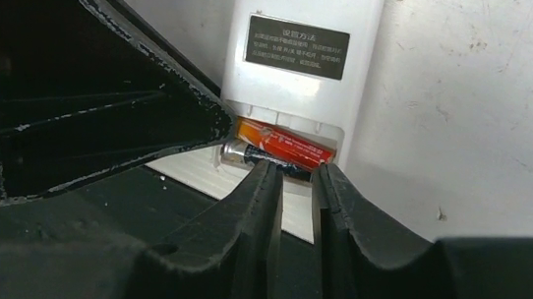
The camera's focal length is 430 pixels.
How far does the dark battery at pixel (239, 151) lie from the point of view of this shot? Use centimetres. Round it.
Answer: 18 centimetres.
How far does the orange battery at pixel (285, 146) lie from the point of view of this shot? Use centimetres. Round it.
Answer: 17 centimetres.
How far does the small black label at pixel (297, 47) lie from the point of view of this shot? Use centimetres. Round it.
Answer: 15 centimetres.
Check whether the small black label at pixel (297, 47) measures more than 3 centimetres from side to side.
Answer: No.
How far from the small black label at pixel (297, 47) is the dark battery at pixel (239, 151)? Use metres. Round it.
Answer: 0.05 metres.
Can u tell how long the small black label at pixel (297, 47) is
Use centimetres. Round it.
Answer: 4 centimetres.
